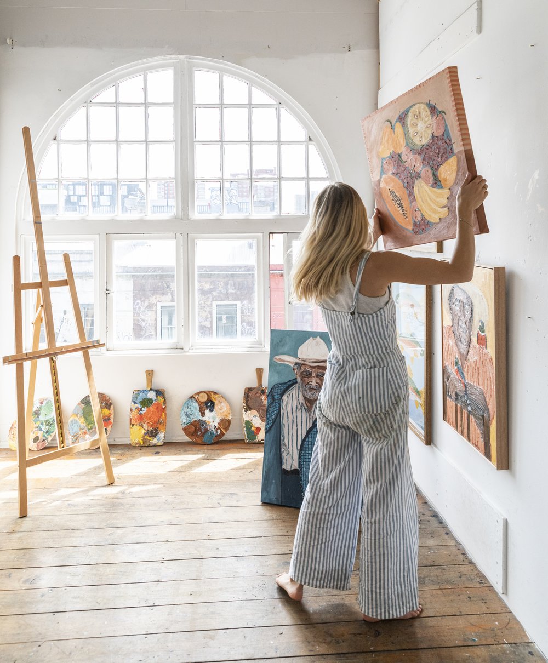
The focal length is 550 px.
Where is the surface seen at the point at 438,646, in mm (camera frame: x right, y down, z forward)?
(583, 1117, 1960)

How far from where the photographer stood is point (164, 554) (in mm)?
2607

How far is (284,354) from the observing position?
123 inches

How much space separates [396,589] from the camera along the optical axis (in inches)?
80.1

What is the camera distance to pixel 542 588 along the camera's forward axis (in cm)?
188

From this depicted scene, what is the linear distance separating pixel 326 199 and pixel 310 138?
2.58 metres

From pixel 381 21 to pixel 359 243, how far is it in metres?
2.92

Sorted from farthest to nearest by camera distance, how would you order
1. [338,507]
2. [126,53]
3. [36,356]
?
1. [126,53]
2. [36,356]
3. [338,507]

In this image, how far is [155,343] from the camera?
14.1 feet

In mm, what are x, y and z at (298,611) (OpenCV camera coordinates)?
(98, 1099, 2170)

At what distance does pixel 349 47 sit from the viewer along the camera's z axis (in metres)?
4.12

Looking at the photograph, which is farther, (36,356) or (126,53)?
(126,53)

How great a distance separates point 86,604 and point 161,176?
3.04m

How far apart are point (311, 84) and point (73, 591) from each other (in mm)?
3635

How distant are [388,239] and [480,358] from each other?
66cm

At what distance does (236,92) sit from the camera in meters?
4.22

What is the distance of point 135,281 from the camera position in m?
4.25

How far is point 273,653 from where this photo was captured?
1933mm

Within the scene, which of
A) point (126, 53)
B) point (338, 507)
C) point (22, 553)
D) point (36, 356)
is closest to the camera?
point (338, 507)

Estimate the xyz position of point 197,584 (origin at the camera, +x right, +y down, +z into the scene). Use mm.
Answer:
(-327, 1077, 2354)

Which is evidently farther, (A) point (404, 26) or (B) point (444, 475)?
(A) point (404, 26)

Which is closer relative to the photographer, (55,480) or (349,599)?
(349,599)

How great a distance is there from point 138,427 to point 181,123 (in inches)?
91.3
